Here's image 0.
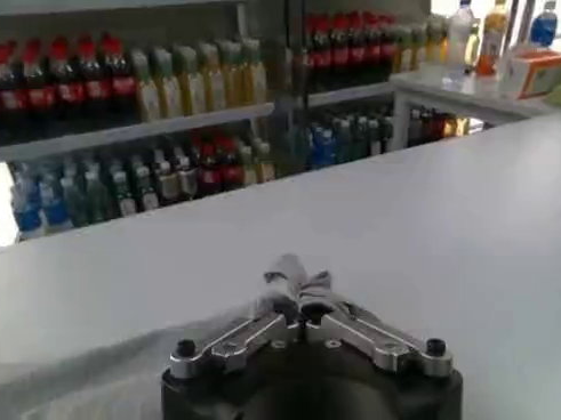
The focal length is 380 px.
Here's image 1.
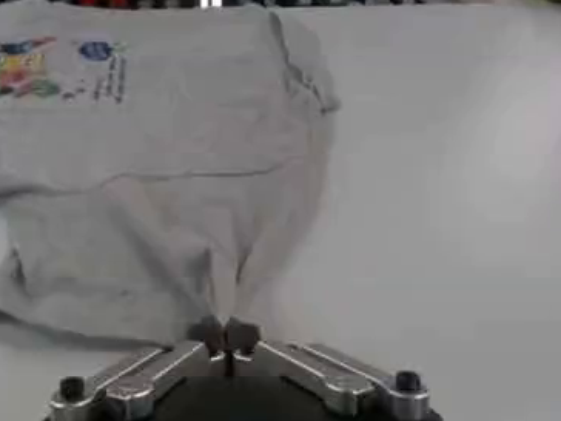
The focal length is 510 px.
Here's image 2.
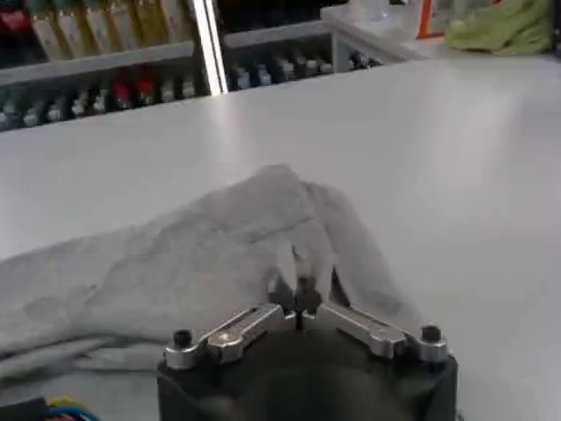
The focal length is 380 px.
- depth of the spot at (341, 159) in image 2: 37 cm.
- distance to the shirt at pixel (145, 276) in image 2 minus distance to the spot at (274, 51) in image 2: -116 cm.
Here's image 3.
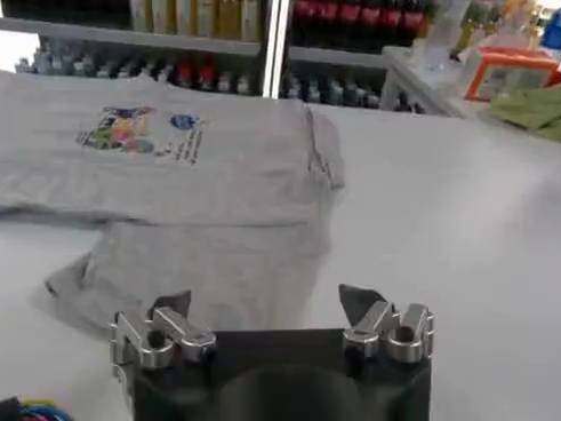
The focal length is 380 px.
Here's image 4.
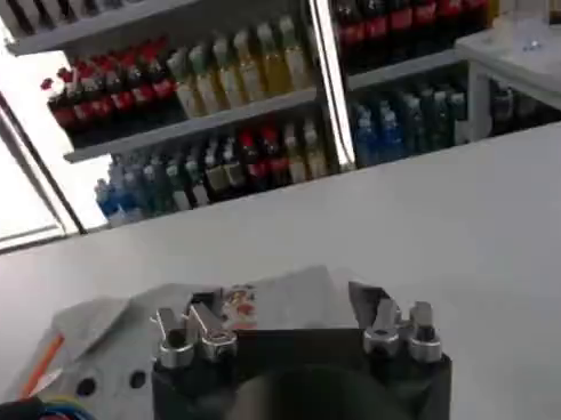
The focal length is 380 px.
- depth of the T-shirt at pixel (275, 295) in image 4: 35 cm.
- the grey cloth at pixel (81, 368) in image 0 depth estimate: 27 cm.
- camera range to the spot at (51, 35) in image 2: 109 cm.
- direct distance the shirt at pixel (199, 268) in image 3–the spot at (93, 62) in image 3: 138 cm.
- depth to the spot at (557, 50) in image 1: 55 cm.
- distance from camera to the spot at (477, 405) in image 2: 17 cm.
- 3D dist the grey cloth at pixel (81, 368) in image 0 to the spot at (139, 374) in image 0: 4 cm.
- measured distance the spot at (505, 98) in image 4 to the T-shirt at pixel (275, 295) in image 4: 119 cm.
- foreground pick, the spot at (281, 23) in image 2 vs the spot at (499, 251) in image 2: The spot at (499, 251) in image 2.
